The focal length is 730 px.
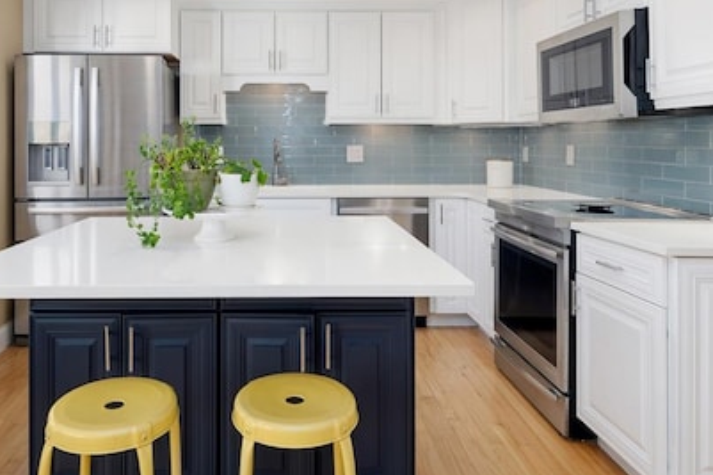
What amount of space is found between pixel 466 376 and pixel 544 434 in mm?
872

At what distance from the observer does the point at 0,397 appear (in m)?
3.47

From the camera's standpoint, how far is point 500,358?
398 cm

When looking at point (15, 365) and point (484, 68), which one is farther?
point (484, 68)

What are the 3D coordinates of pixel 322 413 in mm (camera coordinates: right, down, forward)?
(-80, 409, 1673)

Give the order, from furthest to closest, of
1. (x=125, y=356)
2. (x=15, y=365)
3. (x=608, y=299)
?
(x=15, y=365) > (x=608, y=299) > (x=125, y=356)

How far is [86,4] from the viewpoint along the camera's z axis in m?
4.64

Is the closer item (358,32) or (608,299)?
(608,299)

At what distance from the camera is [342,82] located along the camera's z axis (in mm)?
5180

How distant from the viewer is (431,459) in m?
2.84

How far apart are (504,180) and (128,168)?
2.58 meters

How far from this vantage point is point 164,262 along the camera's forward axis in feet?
6.85

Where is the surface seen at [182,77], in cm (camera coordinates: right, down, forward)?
(-122, -112, 508)

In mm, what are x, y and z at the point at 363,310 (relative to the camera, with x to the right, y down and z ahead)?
(20, 219, 2175)

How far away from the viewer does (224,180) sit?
2825 mm

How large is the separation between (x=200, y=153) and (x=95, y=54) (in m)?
2.53

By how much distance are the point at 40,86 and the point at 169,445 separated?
123 inches

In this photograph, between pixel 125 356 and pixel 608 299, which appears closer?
pixel 125 356

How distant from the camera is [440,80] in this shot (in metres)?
5.16

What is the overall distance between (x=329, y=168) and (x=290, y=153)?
32cm

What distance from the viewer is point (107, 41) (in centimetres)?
467

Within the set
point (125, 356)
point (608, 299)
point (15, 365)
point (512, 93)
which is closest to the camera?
point (125, 356)

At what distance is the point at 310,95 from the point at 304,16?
597mm
